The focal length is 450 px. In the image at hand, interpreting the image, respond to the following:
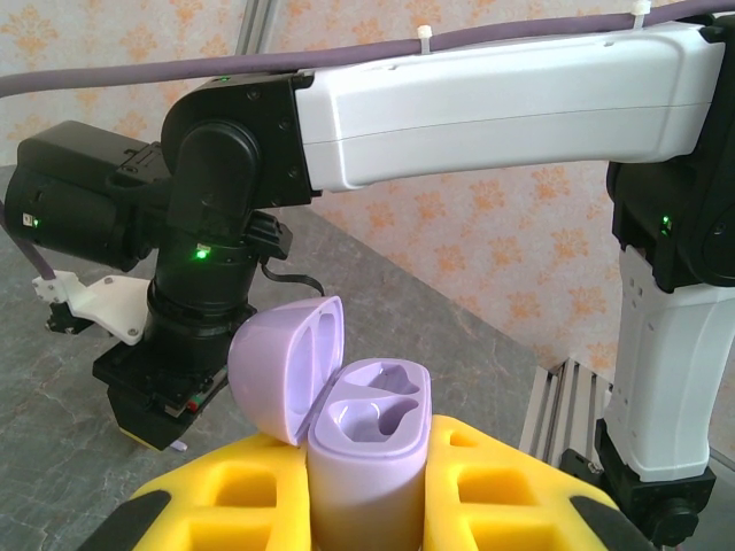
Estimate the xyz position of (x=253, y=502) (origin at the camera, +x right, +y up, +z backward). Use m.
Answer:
(-0.017, -0.036, -0.071)

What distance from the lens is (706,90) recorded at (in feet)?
0.62

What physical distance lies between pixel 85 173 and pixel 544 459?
54.4 centimetres

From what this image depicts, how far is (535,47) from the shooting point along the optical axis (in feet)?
0.63

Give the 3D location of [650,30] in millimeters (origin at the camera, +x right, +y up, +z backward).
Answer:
(124, 106, -193)

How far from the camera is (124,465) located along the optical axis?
33.7cm

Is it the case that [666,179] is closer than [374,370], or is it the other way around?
[374,370]

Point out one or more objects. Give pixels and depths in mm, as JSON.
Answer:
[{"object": "case", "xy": [365, 458], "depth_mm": 68}]

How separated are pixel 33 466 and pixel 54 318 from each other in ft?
0.36

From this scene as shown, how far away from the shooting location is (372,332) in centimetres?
58.1

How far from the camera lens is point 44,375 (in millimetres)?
367

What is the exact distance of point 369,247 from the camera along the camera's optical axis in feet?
2.49

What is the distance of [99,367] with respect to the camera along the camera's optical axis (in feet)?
0.89

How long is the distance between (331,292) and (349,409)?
0.54 metres

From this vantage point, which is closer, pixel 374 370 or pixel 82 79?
pixel 374 370

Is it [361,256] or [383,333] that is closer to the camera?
[383,333]

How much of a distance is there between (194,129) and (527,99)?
0.15 meters

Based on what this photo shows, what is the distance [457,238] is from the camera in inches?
29.33
